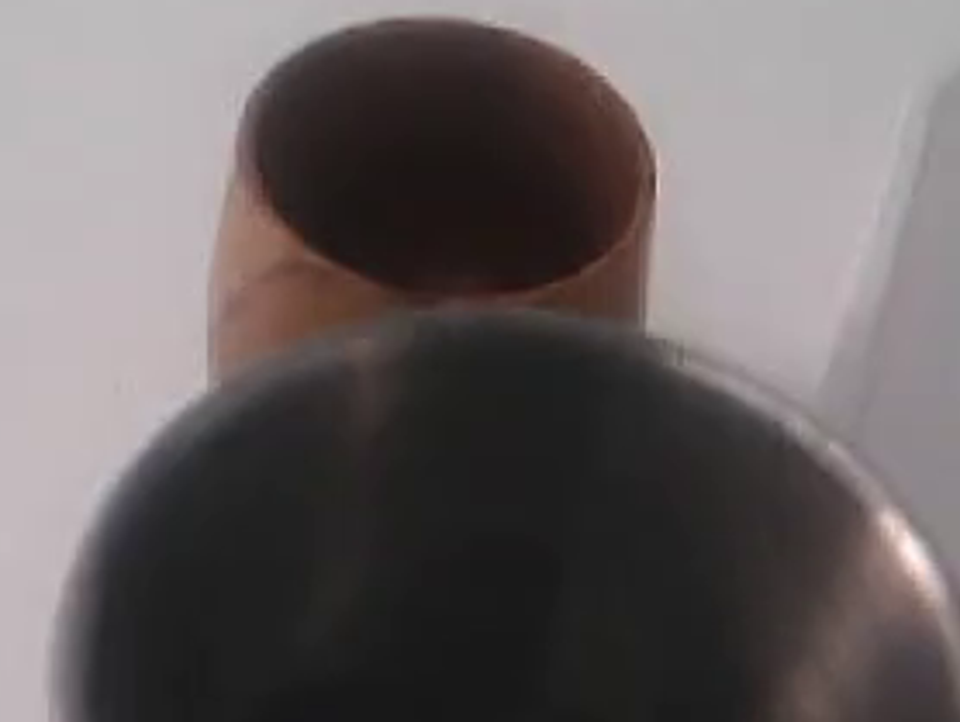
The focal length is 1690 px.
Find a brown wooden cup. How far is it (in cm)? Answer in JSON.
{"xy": [426, 157], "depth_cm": 29.8}
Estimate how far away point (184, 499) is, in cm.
19.1
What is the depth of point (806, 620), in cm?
20.1
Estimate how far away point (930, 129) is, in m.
0.426
